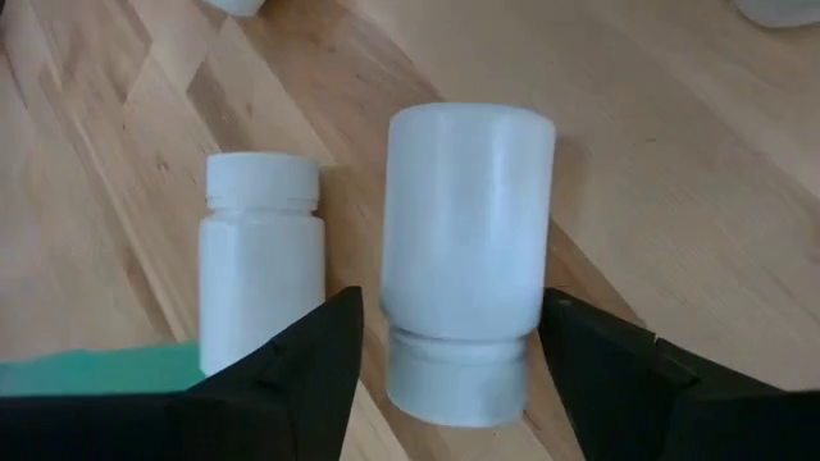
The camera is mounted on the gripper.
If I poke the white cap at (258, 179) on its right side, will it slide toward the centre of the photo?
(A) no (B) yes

(A) no

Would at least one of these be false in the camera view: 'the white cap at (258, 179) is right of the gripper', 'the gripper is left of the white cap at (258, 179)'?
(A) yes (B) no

(A) yes

